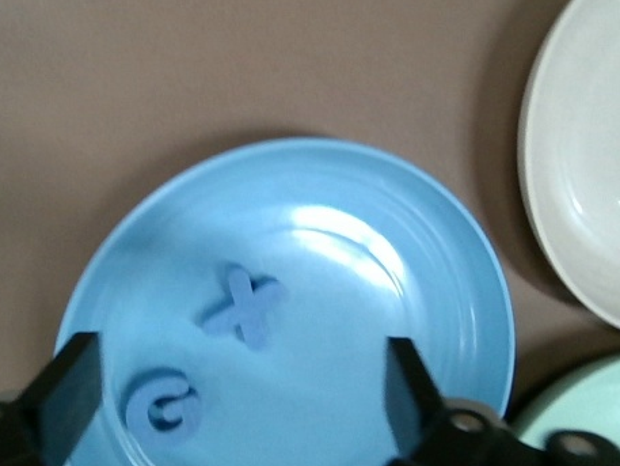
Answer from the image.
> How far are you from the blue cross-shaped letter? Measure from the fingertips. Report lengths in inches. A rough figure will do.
roughly 2 inches
